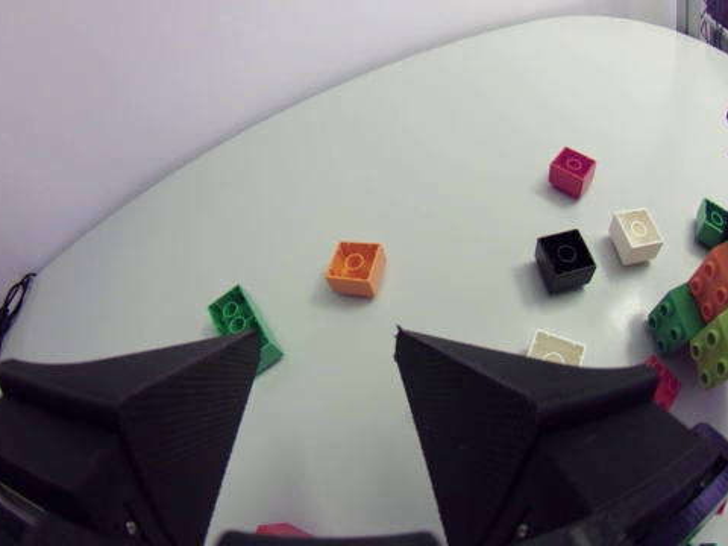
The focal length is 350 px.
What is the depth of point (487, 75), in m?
0.37
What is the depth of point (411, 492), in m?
0.14
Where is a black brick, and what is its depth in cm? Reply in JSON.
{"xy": [564, 260], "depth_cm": 17.2}
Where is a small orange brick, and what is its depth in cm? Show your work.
Position in the image: (354, 267)
Opposite edges: (353, 296), (356, 243)
Size in pixels = sqrt((356 - 353)^2 + (296 - 243)^2) = 53 px
True size: about 3.7 cm
Distance = focal length * true size / size in pixels = 350 * 3.7 / 53 = 24.4 cm
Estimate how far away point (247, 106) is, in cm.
48.4
